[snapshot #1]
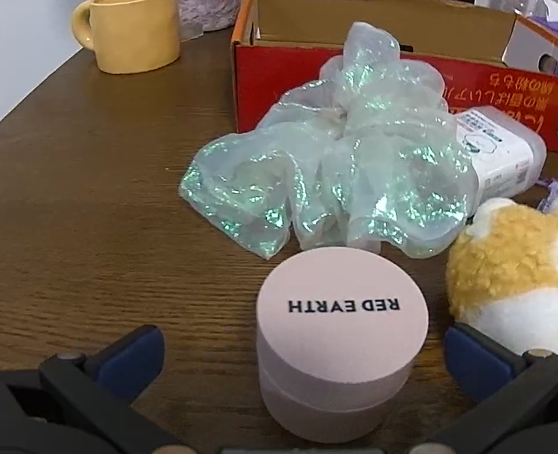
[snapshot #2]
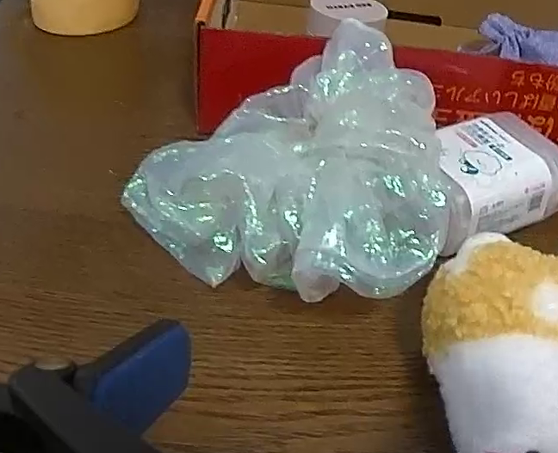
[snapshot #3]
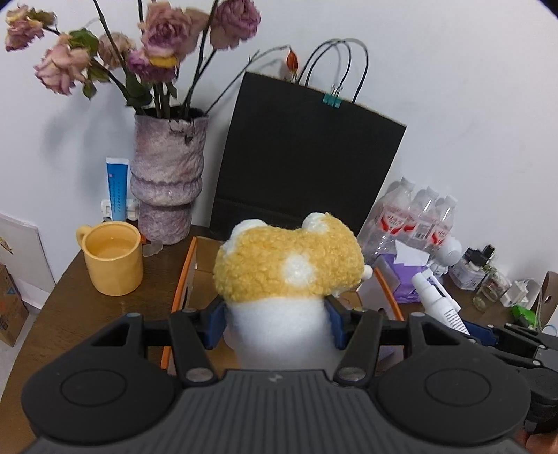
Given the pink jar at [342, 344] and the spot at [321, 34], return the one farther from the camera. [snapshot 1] the spot at [321, 34]
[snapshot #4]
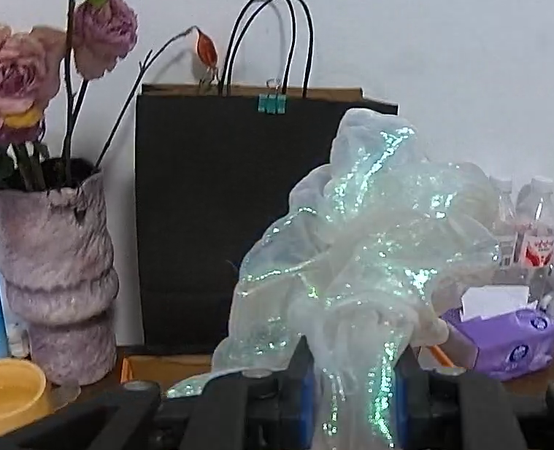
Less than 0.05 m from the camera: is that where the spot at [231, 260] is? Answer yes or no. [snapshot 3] no
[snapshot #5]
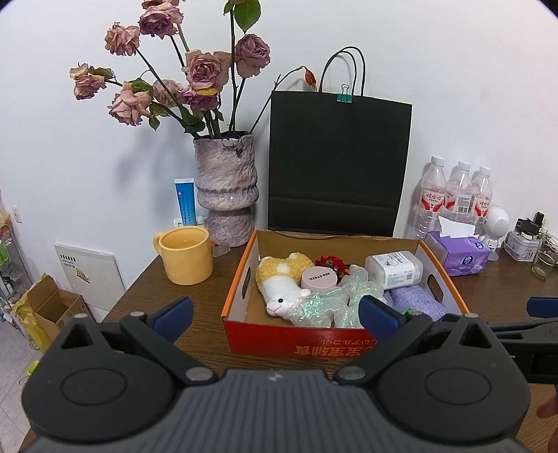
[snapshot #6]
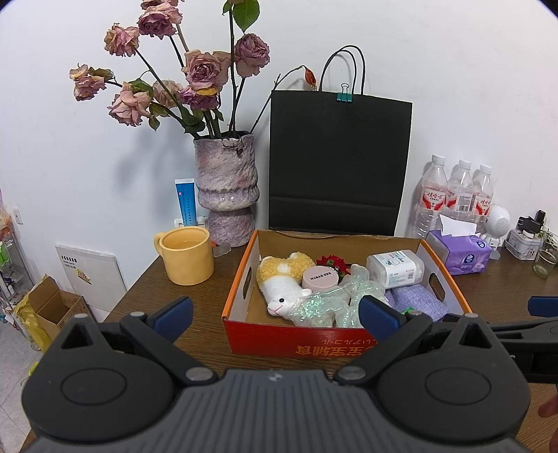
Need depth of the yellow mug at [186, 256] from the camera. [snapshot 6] roughly 0.422 m
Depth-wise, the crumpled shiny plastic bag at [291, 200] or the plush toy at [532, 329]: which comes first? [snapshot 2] the plush toy
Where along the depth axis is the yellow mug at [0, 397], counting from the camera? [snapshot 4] roughly 0.492 m
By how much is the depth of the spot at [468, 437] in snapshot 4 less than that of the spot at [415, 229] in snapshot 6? 0.481 m
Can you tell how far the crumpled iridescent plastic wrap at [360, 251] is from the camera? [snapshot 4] roughly 0.150 m
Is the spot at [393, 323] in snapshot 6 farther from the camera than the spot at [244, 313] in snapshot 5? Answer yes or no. no
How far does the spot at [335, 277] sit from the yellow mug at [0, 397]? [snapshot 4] roughly 0.489 m
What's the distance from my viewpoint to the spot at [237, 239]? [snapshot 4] roughly 0.540 m
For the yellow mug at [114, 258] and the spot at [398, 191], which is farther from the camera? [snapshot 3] the spot at [398, 191]
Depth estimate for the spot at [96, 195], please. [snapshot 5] roughly 0.701 m
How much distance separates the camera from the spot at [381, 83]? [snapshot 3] roughly 0.403 m
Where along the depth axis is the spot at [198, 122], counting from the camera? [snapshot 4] roughly 0.501 m
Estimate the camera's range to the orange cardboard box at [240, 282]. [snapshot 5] roughly 0.367 m
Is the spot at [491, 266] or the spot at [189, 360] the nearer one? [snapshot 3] the spot at [189, 360]
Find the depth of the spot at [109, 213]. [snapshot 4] roughly 0.628 m
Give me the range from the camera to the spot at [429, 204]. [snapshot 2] roughly 0.250 m
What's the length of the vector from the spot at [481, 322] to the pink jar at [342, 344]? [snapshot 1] roughly 0.066 m
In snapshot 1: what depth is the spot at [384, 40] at roughly 0.226 m
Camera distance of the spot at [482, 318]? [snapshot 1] roughly 0.156 m
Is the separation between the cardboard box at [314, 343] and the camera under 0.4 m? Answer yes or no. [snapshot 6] yes
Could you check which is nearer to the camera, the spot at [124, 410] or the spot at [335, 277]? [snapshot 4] the spot at [124, 410]
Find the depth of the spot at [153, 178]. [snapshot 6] roughly 0.646 m
